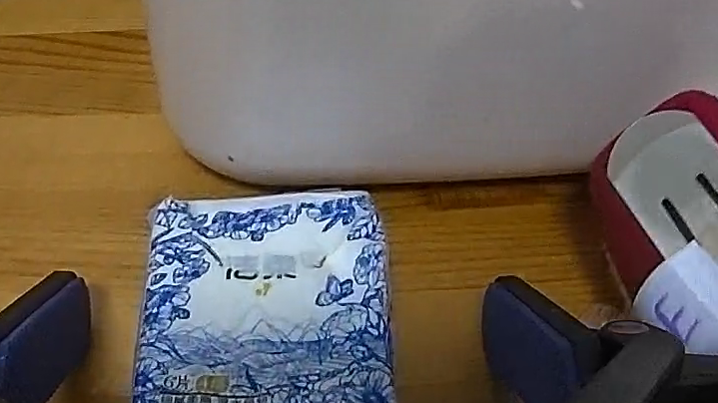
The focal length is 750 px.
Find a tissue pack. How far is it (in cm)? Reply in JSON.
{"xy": [267, 323], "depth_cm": 14.0}
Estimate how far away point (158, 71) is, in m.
0.18
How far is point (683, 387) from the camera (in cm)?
8.4
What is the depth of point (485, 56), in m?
0.16
